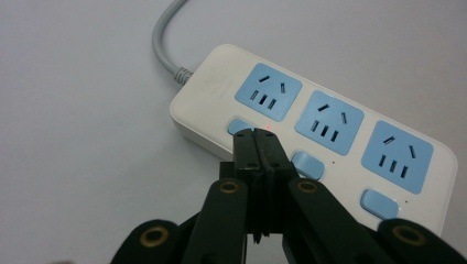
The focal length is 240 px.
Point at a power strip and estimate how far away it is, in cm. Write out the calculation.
Location: (384, 167)
Edges: (187, 83), (448, 204)
Size in the image = √((448 − 187)² + (204 − 83)²) = 288 px
Physical size ≈ 16.9 cm
Distance from the camera = focal length × physical size / size in the image = 240 × 16.9 / 288 = 14.1 cm
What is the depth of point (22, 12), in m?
0.225
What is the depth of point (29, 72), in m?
0.199
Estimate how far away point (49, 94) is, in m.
0.191
